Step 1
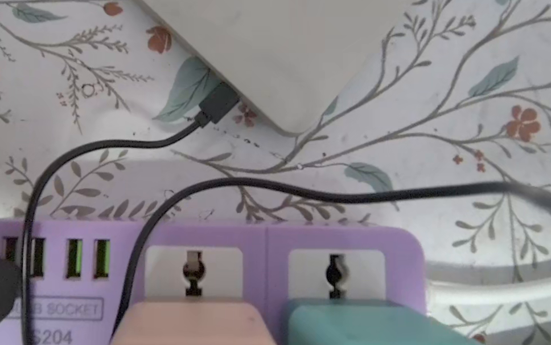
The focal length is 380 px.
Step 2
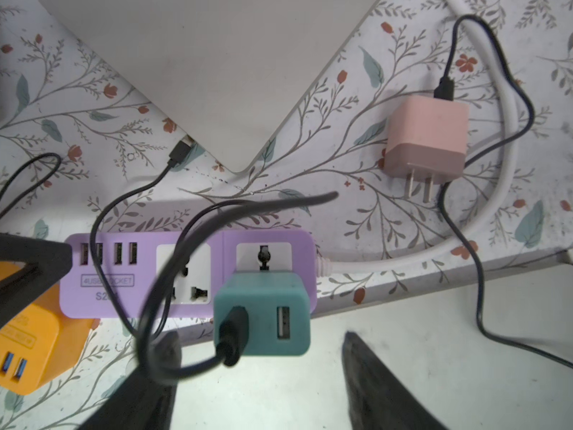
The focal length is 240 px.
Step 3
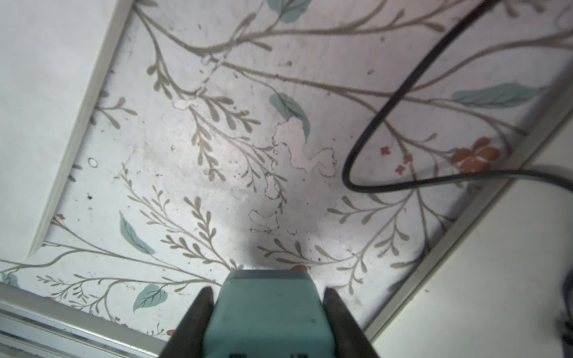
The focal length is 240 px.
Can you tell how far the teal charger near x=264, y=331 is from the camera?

7.2 centimetres

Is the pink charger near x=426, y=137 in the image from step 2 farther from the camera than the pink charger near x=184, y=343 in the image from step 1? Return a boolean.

True

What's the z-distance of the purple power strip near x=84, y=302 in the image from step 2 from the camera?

13.7 centimetres

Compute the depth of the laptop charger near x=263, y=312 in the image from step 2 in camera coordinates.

9.8 centimetres

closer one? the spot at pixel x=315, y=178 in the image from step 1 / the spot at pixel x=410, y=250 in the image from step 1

The spot at pixel x=410, y=250 in the image from step 1

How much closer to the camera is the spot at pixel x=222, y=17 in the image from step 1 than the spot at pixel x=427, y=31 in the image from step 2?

3.9 centimetres

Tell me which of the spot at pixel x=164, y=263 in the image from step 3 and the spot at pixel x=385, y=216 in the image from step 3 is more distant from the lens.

The spot at pixel x=164, y=263 in the image from step 3

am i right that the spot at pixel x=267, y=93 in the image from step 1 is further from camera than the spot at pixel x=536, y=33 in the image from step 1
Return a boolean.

False

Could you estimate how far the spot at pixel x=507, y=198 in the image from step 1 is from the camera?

19.7 centimetres

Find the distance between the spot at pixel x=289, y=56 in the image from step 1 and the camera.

16.2 centimetres

